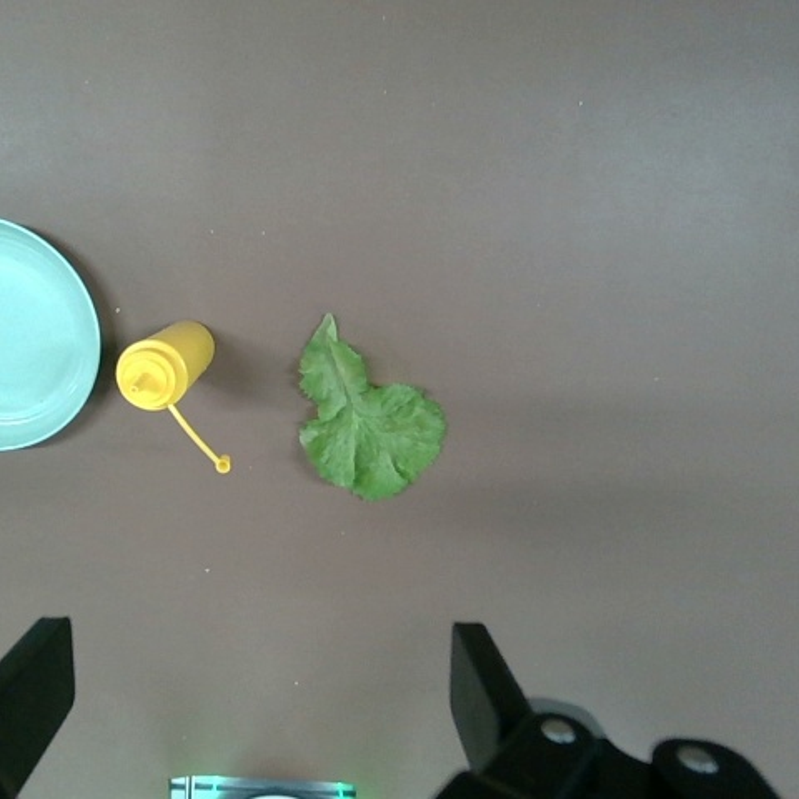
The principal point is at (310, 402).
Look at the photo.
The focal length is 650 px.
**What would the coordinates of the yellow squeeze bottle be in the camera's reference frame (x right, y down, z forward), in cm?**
(-9.6, -2.3, 41.1)

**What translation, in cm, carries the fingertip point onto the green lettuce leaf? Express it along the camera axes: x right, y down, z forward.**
(6.4, -2.6, 40.8)

